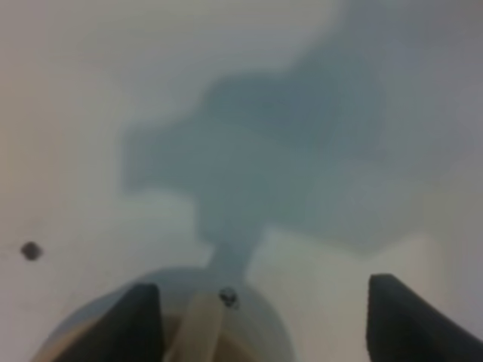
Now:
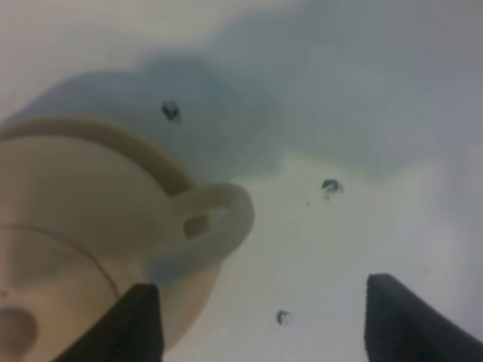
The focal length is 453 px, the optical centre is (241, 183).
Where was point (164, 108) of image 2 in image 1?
[222, 295]
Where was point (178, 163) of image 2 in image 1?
[241, 350]
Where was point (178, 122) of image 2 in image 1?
[237, 307]
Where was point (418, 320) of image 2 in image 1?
on the gripper
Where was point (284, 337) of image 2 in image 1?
out of view
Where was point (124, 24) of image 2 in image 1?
[183, 222]
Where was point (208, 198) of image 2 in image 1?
out of view
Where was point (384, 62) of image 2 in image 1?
[439, 234]
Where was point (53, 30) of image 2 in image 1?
[117, 234]
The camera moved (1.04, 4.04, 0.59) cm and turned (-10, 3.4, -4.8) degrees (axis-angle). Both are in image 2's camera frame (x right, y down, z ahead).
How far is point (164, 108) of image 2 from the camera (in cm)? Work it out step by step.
Match in image 1: (222, 295)
Lens distortion: small
Without the rotation = (222, 295) rotated by (10, -3.4, 4.8) degrees = (190, 211)
Disparity in y = 211 - 108 = 103 px
Pixels from centre = 211 - 183 = 28 px
Depth = (focal length * move down - pixels from centre * move ahead) / disparity = (453 * 4.04 - 28 * 0.59) / 103 = (1830.12 - 16.52) / 103 = 1813.6 / 103 = 17.6 cm
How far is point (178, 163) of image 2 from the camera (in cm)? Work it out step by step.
Match in image 1: (241, 350)
Lens distortion: small
Without the rotation = (241, 350) rotated by (10, -3.4, 4.8) degrees = (205, 264)
Disparity in y = 264 - 163 = 101 px
Pixels from centre = 264 - 183 = 81 px
Depth = (focal length * move down - pixels from centre * move ahead) / disparity = (453 * 4.04 - 81 * 0.59) / 101 = (1830.12 - 47.79) / 101 = 1782.33 / 101 = 17.6 cm
